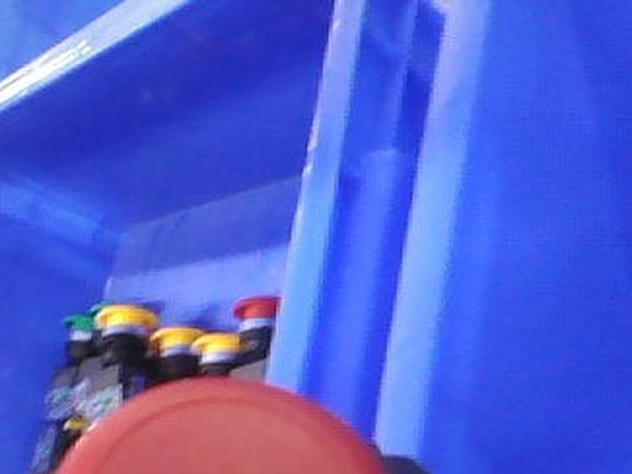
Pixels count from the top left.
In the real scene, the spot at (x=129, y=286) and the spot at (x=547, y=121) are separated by 43.9cm, point to point.
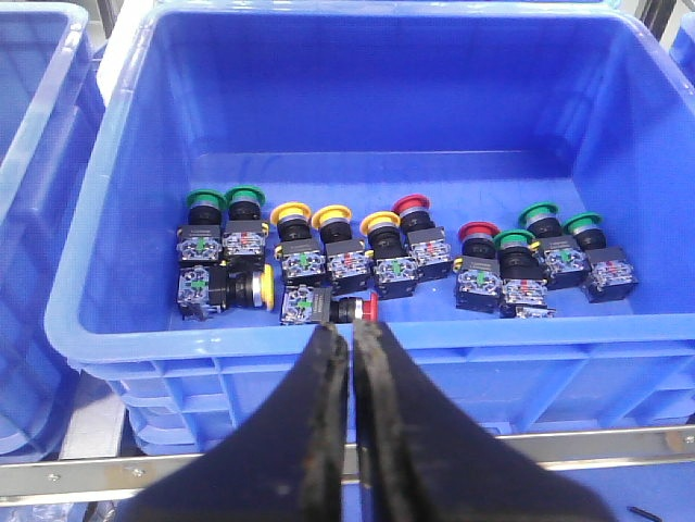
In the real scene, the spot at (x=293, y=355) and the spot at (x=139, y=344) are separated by 7.4cm, point to point.
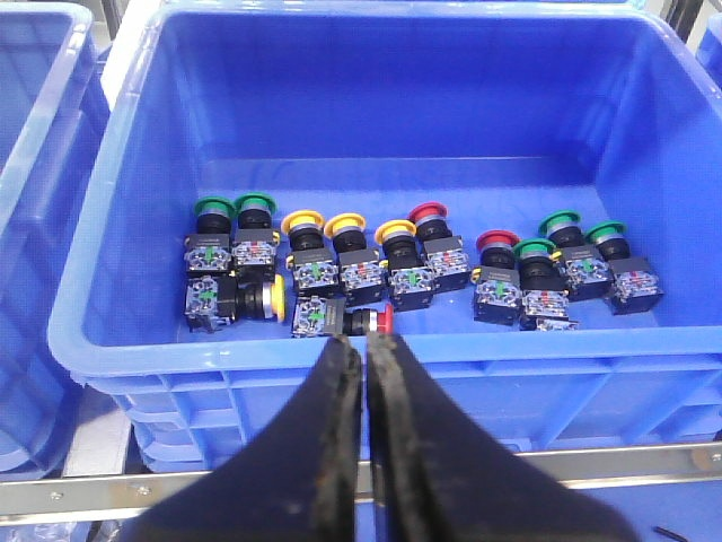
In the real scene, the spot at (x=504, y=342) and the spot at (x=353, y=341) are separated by 7.4cm, point to point.
